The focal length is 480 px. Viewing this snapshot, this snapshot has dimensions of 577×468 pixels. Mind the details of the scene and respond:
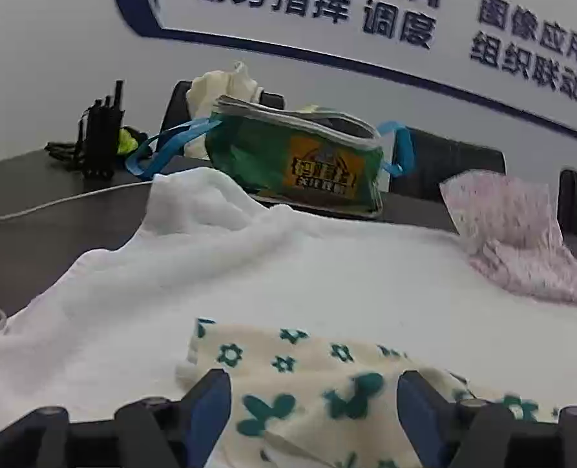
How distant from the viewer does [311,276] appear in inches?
18.22

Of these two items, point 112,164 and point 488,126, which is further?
point 488,126

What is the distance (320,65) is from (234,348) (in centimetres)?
256.2

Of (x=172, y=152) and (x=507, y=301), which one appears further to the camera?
(x=172, y=152)

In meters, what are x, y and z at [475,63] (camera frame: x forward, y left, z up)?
(2.615, -1.109, 1.044)

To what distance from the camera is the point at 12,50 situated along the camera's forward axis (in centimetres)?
228.1

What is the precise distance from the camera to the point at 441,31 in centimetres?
255.8

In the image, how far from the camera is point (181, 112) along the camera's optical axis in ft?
6.321

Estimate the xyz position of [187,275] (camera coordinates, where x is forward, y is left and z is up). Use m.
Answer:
(0.382, 0.081, -0.033)

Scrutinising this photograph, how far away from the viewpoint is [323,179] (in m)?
0.782

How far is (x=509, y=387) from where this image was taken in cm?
31.0

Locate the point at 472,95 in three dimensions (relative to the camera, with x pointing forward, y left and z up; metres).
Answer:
(2.664, -1.089, 0.850)

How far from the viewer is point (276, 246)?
0.513 meters

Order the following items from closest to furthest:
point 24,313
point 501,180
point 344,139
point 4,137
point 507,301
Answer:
point 24,313 → point 507,301 → point 501,180 → point 344,139 → point 4,137

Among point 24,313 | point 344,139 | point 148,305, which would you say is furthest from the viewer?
point 344,139

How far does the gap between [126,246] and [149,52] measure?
2.445 m

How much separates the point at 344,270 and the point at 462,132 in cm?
251.3

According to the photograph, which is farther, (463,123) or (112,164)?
(463,123)

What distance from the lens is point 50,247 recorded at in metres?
0.413

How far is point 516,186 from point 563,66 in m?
2.718

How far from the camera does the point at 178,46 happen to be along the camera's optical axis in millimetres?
2529

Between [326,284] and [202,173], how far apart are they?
195 millimetres

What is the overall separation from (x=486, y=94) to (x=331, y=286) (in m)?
2.660
